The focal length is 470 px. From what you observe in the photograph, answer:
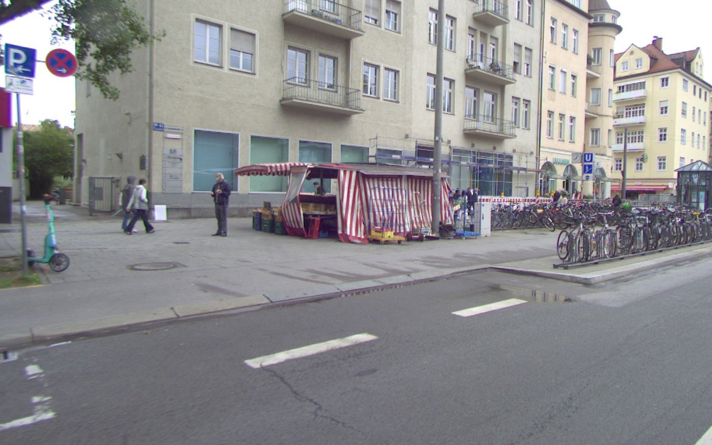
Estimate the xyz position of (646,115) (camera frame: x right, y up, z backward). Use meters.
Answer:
(39.10, 13.87, -62.30)

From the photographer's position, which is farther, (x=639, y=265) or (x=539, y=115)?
(x=539, y=115)

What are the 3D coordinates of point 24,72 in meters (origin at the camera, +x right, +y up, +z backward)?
(-4.79, 2.09, -6.80)

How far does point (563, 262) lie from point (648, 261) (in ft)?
7.74

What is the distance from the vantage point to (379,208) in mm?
13669

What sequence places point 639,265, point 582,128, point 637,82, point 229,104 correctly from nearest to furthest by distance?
point 639,265, point 229,104, point 582,128, point 637,82

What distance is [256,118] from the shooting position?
21.4m

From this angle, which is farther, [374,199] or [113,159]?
[113,159]

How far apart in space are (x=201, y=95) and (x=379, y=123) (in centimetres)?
1021

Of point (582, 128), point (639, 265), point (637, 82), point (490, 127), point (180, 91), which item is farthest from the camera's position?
point (637, 82)

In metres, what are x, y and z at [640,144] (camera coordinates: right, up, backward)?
(38.71, 10.18, -63.00)

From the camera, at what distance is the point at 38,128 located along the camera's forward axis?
4151 cm

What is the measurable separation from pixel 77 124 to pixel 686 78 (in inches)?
2727

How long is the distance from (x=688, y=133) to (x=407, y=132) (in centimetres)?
5472

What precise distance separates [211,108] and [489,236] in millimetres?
12548

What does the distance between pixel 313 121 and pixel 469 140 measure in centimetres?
1283

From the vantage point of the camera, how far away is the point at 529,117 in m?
36.7

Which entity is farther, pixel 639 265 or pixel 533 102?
pixel 533 102

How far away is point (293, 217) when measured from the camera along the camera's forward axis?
46.3 ft

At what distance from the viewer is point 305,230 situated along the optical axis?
15.1 meters

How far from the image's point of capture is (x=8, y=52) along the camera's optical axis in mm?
6559

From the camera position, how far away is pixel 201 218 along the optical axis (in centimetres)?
1978

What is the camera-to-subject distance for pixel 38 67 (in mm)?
6865
